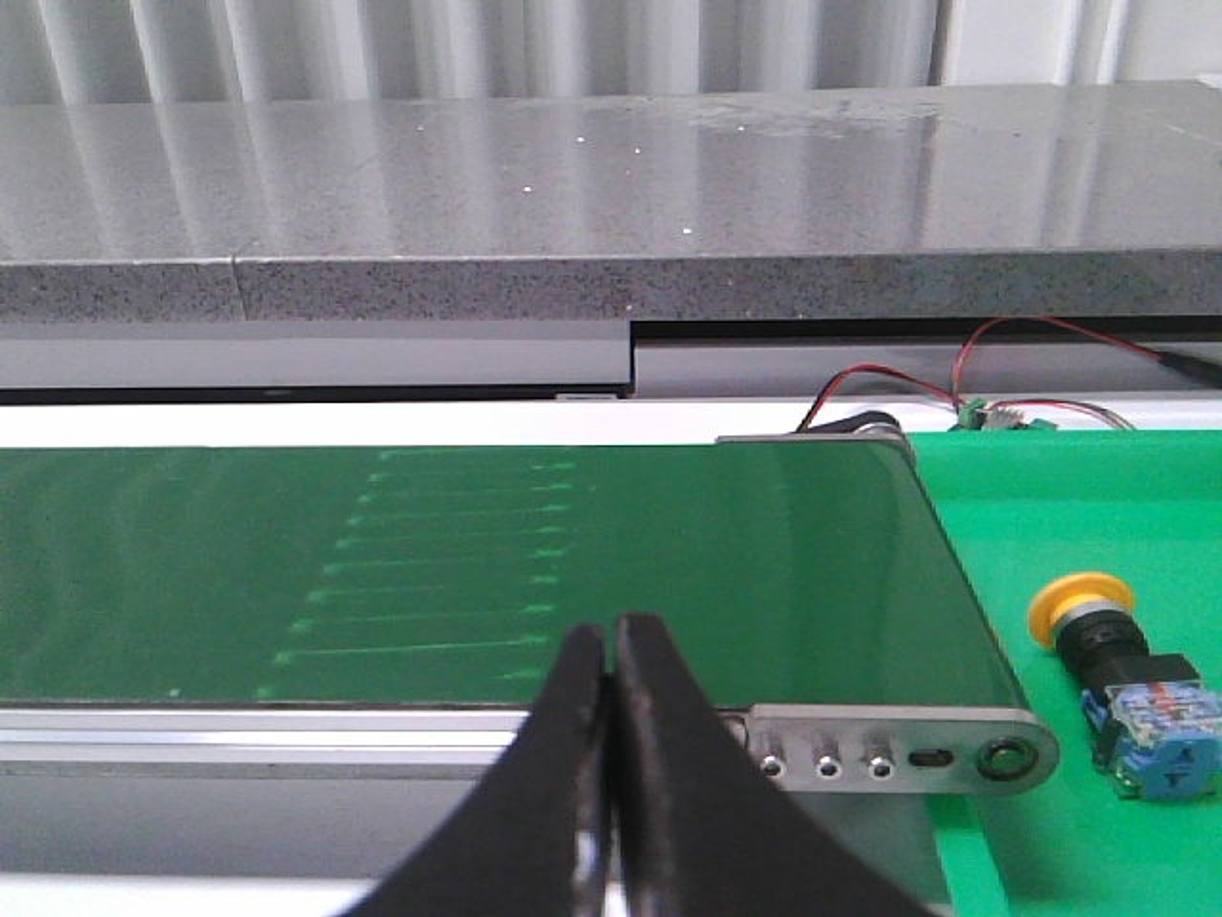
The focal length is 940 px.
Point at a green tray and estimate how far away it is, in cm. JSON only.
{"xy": [1068, 499], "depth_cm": 45.4}
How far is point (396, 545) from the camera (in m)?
0.330
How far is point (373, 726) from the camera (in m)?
0.259
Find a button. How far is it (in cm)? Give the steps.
Pixel: (1119, 677)
Opposite edges: (1080, 574), (1190, 797)
Size in pixels = √((1190 - 1080)² + (797 - 574)²) = 249 px
Physical size ≈ 8.2 cm
Distance from the camera = focal length · physical size / size in pixels = 940 · 8.2 / 249 = 31.0 cm
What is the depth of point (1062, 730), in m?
0.334
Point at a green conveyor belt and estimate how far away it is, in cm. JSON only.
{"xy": [571, 553], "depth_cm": 32.2}
